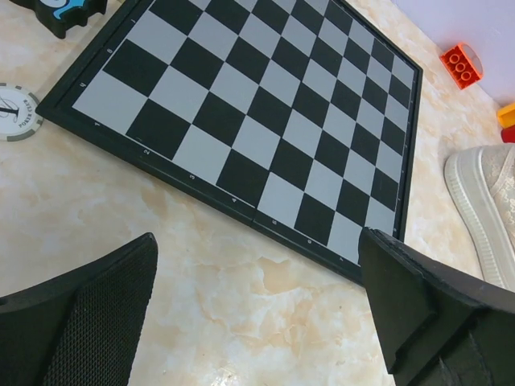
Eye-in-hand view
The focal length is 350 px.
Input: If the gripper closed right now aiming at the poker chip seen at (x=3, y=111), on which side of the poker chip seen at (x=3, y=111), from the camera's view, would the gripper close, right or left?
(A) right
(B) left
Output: (A)
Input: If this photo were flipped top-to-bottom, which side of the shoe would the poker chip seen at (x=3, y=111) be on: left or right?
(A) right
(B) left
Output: (B)
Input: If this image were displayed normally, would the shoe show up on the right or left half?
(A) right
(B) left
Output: (A)
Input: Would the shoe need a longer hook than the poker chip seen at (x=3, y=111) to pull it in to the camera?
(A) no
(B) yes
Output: (B)
